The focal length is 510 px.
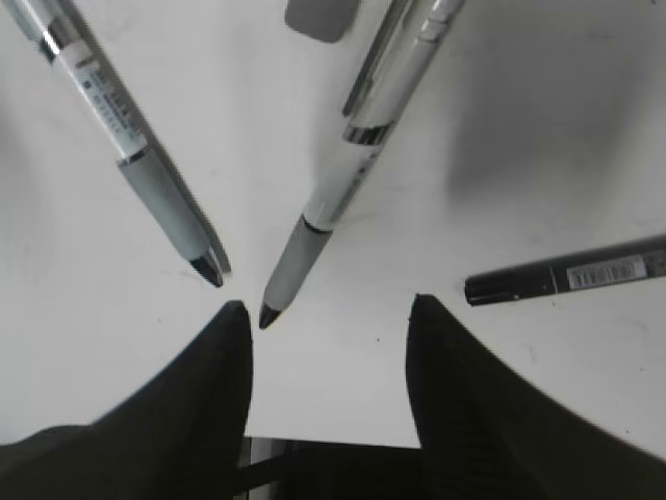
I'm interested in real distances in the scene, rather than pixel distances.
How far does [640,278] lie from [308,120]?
109 mm

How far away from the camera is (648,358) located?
179mm

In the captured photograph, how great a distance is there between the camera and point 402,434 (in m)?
0.22

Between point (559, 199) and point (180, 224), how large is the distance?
0.12 m

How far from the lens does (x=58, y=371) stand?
0.747ft

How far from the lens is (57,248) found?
0.605 feet

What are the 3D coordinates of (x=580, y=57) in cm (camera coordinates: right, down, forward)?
(6.0, -4.3, 12.7)

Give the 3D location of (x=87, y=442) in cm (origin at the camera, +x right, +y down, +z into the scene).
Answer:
(-3.2, 2.7, 6.6)

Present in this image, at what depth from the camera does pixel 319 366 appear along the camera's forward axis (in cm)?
20.4

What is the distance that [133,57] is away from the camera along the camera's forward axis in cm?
14.1

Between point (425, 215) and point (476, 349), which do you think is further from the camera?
point (425, 215)

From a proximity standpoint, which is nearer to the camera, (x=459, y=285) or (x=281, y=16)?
(x=281, y=16)

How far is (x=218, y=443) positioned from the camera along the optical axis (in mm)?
93

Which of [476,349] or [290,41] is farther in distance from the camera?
[290,41]

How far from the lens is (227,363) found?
9.7 cm

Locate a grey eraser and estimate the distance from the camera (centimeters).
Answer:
(321, 16), 12.0 centimeters

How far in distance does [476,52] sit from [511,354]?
11.0 cm

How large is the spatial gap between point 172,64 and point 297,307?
9.2 cm
